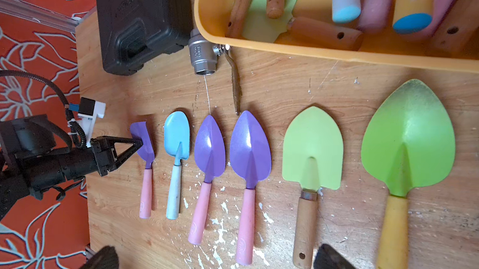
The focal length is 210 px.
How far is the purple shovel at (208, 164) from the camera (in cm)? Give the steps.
True span ≈ 18.4 cm
Opposite edges: (205, 225), (212, 116)
Span in the image = √((212 - 205)² + (225 - 116)²) = 109 px
Distance = focal length · true span / span in the image = 210 · 18.4 / 109 = 35.4 cm
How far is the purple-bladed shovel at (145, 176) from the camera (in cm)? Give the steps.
True span ≈ 20.0 cm
Opposite edges: (140, 122), (150, 215)
Span in the image = √((150 - 140)² + (215 - 122)²) = 94 px
Distance = focal length · true span / span in the image = 210 · 20.0 / 94 = 44.7 cm
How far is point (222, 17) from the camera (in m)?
0.316
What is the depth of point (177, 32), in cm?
35.0
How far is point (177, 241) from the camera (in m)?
0.448
